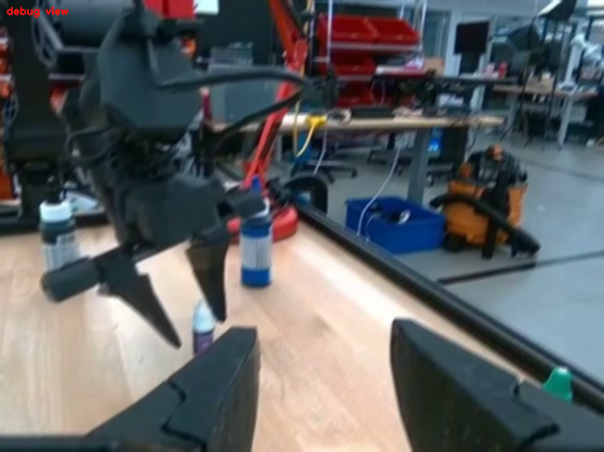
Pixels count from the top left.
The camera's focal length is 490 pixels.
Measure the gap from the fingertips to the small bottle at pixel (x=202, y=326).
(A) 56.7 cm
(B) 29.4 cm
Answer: B
